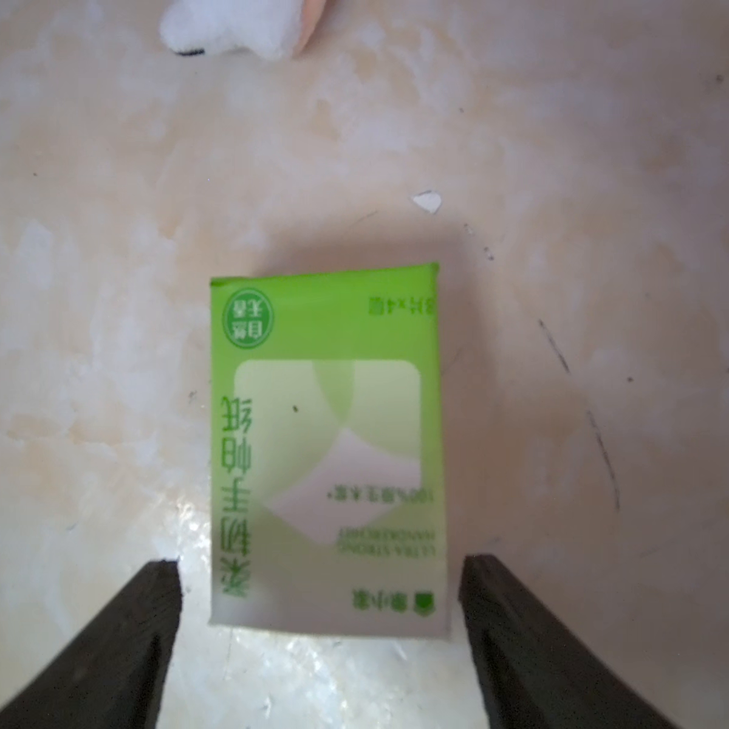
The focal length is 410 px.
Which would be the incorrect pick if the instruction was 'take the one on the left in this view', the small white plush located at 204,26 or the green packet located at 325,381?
the green packet

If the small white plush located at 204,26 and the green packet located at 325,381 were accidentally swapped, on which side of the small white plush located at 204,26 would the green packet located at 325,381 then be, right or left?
left

